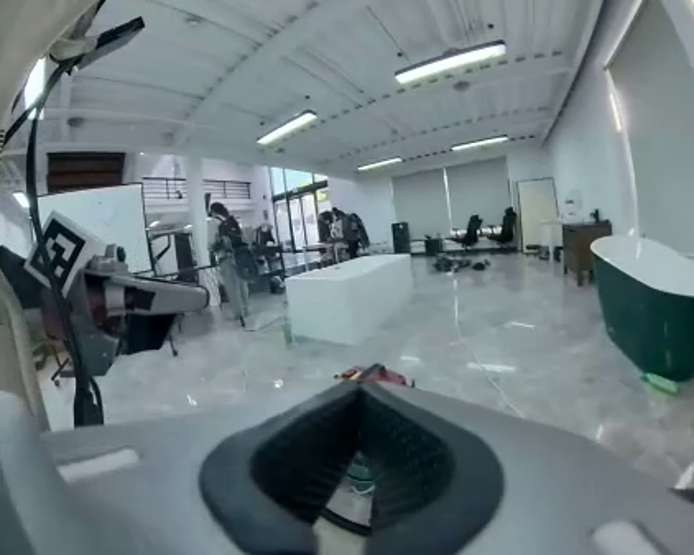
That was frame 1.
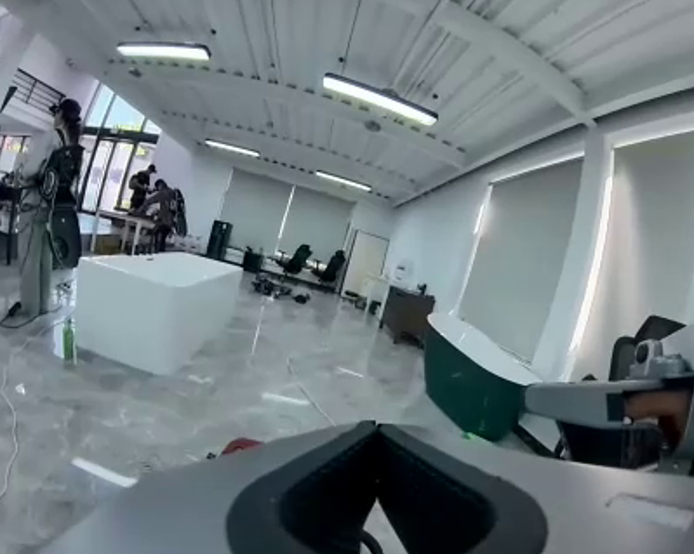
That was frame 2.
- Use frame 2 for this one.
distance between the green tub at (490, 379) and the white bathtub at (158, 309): 2.1m
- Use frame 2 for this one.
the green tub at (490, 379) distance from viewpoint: 1.5m
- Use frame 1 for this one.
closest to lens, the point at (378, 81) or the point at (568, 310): The point at (568, 310)
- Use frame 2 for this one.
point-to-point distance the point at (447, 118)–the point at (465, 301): 2.3m
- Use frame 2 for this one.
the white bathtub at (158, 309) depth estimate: 1.4m
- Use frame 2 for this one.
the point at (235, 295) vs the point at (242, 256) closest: The point at (235, 295)
